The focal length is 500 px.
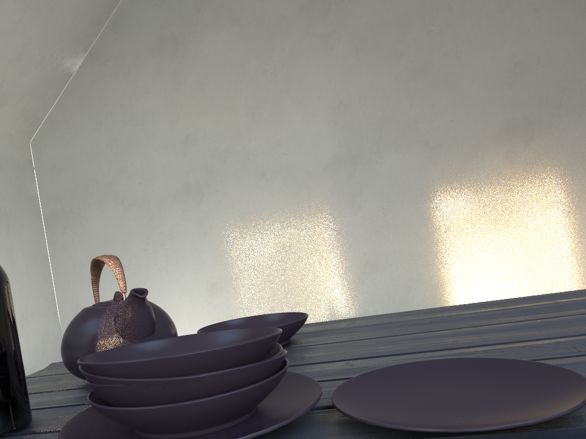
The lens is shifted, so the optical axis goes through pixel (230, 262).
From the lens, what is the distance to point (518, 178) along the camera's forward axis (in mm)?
3764

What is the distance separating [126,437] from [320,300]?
369cm

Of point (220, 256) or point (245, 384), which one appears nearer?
point (245, 384)

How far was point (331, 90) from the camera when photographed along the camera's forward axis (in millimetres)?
4039

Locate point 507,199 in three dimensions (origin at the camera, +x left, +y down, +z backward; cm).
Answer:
(-209, -47, -379)

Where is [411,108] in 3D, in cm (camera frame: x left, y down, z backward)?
(-142, -120, -391)

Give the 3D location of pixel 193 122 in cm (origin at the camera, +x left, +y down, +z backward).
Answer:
(31, -121, -430)

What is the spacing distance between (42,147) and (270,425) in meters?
4.68

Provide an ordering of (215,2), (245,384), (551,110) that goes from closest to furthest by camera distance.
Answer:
(245,384), (551,110), (215,2)

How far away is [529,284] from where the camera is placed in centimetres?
377

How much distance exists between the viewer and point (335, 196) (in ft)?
13.3

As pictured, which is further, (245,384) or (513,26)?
(513,26)

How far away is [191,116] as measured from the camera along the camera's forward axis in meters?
4.30

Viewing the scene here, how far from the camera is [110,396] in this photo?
498mm

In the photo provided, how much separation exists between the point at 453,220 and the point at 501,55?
128 cm

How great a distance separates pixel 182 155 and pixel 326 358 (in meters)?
3.72

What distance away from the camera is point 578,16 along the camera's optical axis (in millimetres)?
3639

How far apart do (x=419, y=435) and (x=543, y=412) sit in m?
0.10

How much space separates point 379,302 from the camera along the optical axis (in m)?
4.01

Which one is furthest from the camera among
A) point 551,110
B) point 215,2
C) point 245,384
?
point 215,2

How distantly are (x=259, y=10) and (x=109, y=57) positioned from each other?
4.52 feet

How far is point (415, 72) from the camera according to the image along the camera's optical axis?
12.8 ft
